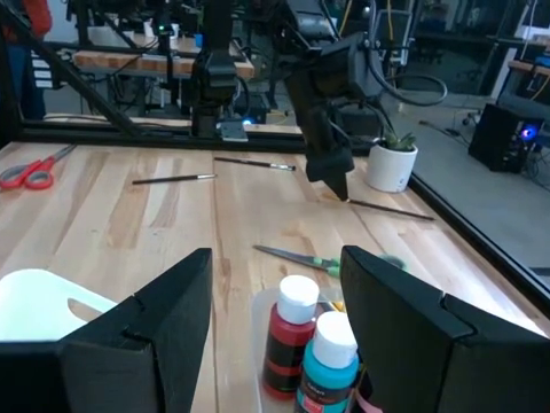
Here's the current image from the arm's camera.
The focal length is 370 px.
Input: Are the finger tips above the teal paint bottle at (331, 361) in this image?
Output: yes
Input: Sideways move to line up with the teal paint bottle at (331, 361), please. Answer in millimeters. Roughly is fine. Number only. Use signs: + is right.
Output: +39
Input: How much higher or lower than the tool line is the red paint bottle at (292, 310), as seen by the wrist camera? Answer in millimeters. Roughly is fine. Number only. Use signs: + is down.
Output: +94
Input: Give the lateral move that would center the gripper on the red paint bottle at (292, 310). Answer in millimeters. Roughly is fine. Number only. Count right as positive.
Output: +17
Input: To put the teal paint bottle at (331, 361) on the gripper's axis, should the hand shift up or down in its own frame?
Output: down
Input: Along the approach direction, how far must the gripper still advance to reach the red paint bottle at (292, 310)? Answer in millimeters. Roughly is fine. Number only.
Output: 107
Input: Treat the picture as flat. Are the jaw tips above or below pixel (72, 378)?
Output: above
